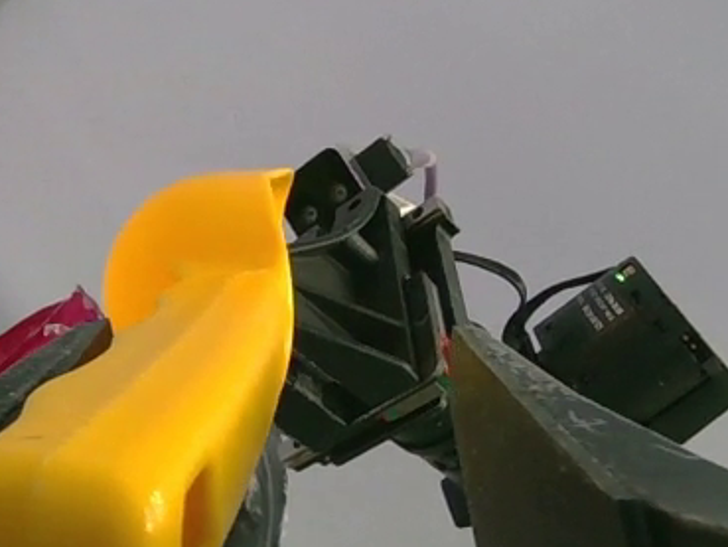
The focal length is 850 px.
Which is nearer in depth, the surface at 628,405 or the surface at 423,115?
surface at 628,405
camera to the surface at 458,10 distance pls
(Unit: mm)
747
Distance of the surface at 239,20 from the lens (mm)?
779
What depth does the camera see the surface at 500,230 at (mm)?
766
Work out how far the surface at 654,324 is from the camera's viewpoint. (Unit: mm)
339
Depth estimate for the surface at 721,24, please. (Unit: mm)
716
